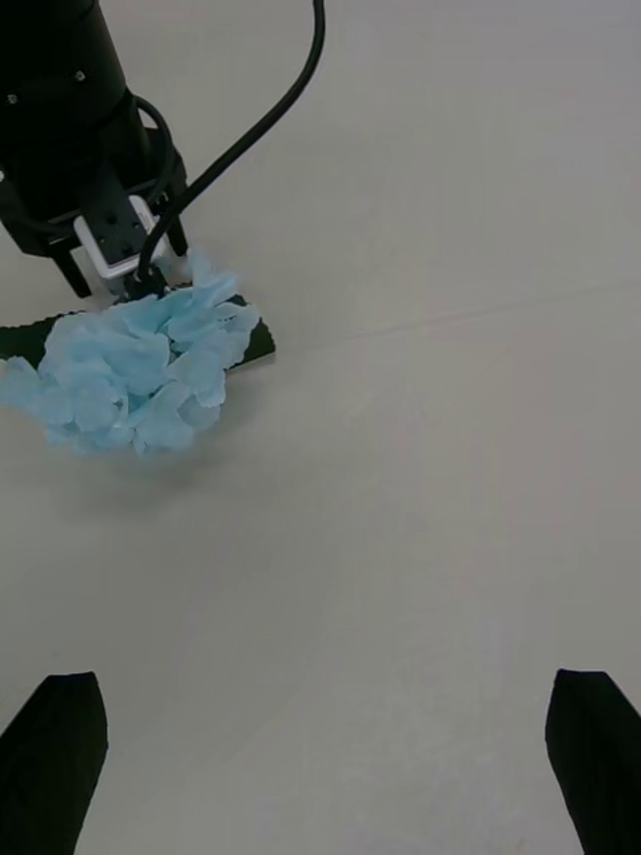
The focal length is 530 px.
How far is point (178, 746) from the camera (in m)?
0.31
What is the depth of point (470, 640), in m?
0.32
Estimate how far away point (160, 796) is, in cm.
30.3
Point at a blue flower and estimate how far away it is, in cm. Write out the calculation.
Position in the image: (135, 369)
Edge pixels: (36, 419), (254, 328)
Apparent span = sqrt((254 - 36)^2 + (419 - 328)^2) = 236 px
Actual span ≈ 13.5 cm
Depth = focal length * actual span / apparent span = 530 * 13.5 / 236 = 30.3 cm
